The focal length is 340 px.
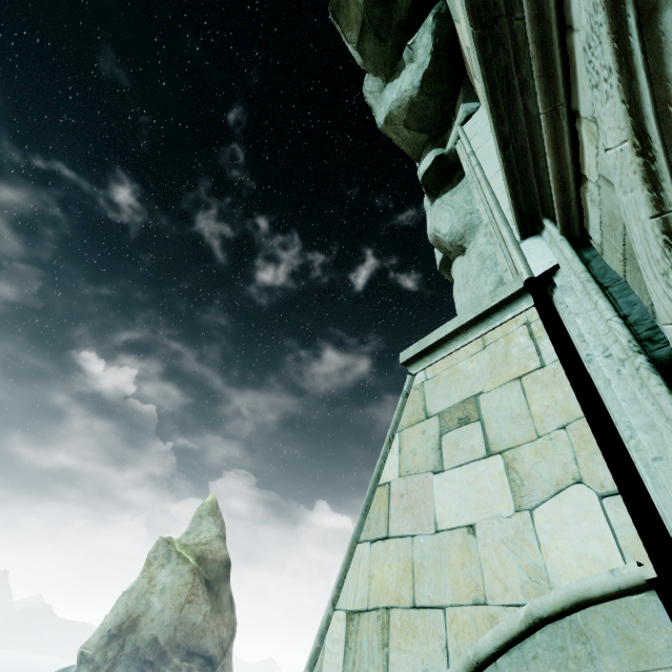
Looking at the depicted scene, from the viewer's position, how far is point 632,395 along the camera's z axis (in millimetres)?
1708

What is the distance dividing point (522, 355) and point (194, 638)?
44035 millimetres

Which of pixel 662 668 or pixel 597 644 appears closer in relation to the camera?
pixel 662 668

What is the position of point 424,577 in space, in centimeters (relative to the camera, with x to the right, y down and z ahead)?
(56, 152, 212)

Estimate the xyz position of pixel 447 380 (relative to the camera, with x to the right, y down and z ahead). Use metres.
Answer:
(0.95, 0.38, 2.86)

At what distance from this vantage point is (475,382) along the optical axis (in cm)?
259

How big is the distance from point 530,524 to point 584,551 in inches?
10.3

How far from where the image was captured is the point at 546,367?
218 cm

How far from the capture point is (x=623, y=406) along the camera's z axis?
5.68ft

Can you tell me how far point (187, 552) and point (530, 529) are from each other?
46.4 metres

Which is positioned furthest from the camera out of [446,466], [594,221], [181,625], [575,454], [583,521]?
[181,625]

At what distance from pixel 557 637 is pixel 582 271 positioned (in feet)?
6.15

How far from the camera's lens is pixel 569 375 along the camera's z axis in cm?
277

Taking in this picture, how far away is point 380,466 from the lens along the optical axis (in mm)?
2953

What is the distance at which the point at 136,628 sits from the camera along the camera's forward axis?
103 feet

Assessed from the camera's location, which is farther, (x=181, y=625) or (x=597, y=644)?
(x=181, y=625)

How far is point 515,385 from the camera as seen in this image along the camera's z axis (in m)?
2.30

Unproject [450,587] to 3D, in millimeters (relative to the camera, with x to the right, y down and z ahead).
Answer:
(672, 1465, 1963)

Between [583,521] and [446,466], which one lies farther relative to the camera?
[446,466]

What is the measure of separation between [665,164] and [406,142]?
735 cm

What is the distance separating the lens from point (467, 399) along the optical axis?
2.58 m

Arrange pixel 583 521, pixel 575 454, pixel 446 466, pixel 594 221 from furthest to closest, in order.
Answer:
1. pixel 446 466
2. pixel 594 221
3. pixel 575 454
4. pixel 583 521

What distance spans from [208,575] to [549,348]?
46438 mm
